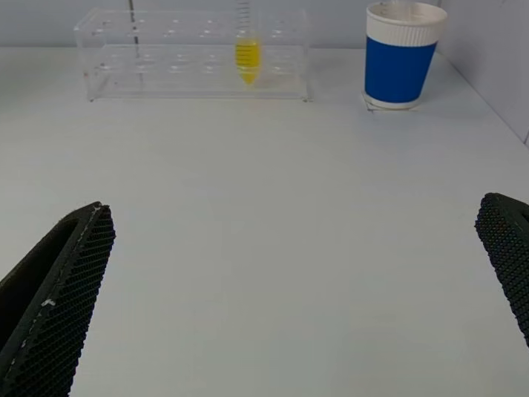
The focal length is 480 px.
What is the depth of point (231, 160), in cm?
42.0
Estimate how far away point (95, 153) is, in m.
0.427
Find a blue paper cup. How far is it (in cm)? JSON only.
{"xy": [404, 24], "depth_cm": 44.1}
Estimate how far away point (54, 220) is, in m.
0.347
